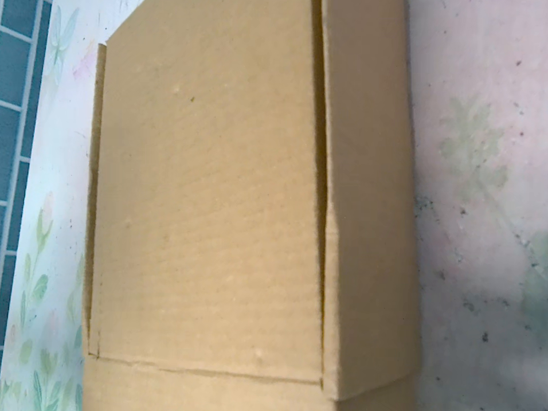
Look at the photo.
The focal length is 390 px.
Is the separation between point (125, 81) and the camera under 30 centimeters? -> Yes
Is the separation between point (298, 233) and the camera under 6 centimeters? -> No
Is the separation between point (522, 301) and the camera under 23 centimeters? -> Yes
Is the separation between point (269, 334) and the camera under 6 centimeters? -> No
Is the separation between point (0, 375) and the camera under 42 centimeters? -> No
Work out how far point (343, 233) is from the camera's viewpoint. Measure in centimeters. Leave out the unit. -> 9.6
